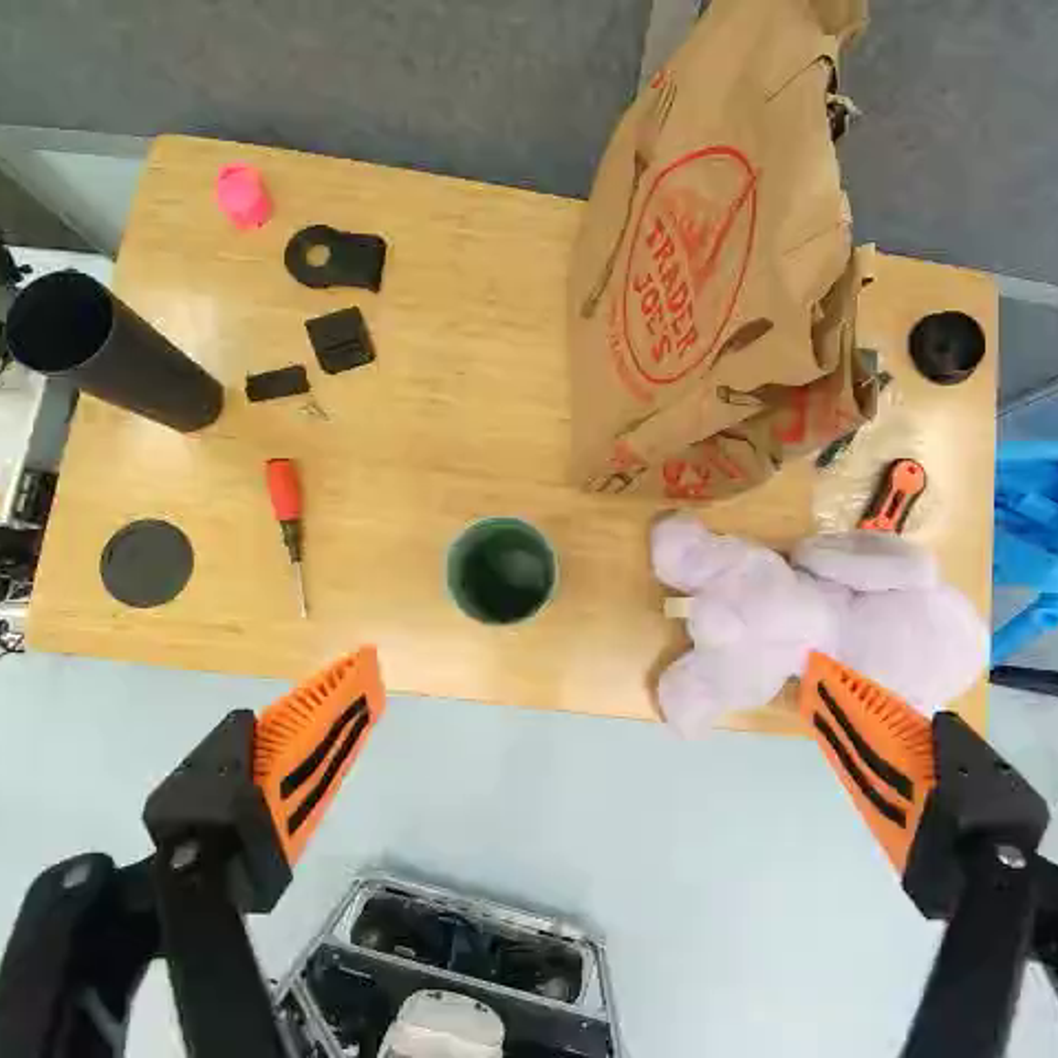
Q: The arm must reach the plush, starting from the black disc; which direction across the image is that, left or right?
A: right
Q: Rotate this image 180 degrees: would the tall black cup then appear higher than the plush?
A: no
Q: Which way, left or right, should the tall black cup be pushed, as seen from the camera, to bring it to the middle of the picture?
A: right
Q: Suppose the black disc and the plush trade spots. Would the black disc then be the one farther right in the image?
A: yes
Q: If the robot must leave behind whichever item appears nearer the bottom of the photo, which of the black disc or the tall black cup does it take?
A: the tall black cup
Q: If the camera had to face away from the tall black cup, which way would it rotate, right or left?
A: right
